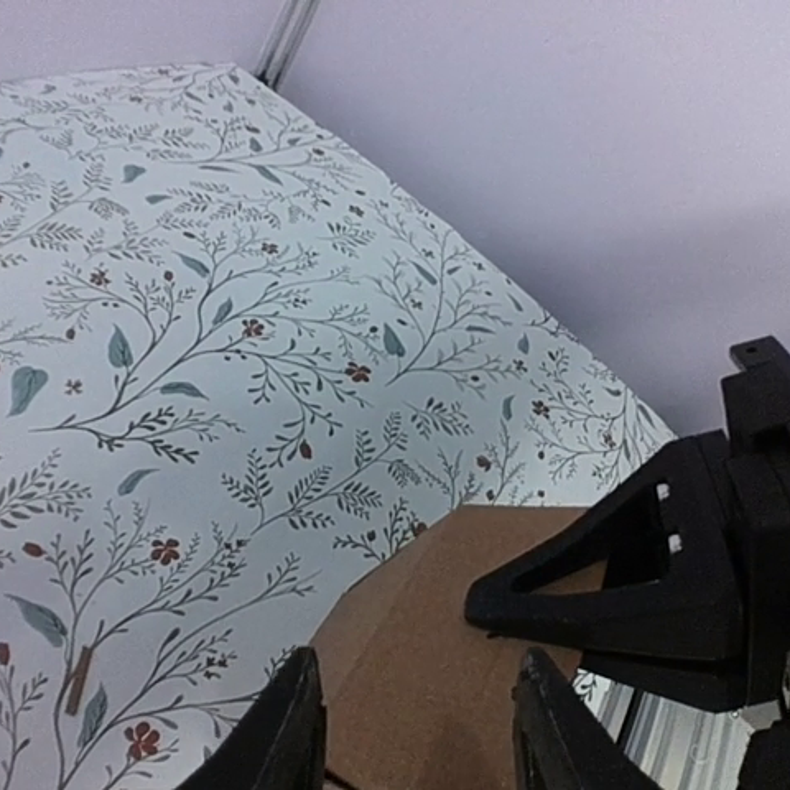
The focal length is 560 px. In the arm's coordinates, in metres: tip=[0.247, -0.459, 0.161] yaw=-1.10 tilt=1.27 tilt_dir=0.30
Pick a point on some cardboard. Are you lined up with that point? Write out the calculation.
Cardboard: pixel (417, 683)
Spot straight below the gripper: (232, 750)
Gap right in the image ≈ 0.024 m
Gap up in the image ≈ 0.012 m
Image right, in the arm's axes = (cos(yaw), sin(yaw)) = (cos(-1.10), sin(-1.10)) = (0.454, -0.891)
Image up, in the arm's axes = (-sin(yaw), cos(yaw)) = (0.891, 0.454)
Move = gap right · image right + gap up · image up = 0.024 · (0.454, -0.891) + 0.012 · (0.891, 0.454) = (0.022, -0.016) m
New position = tip + move = (0.247, -0.459) + (0.022, -0.016) = (0.269, -0.475) m
Distance to move = √(0.022² + (-0.016)²) = 0.027 m
Lined up (within 0.02 m)? 0.027 ≥ 0.02, so no
